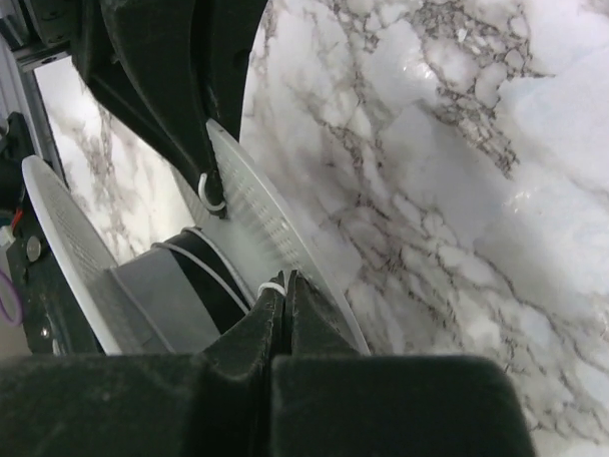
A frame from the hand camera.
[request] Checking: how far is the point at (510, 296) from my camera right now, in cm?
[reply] 21.9 centimeters
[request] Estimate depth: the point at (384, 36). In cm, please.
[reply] 26.3 centimeters
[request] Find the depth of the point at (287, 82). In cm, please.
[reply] 30.1 centimeters
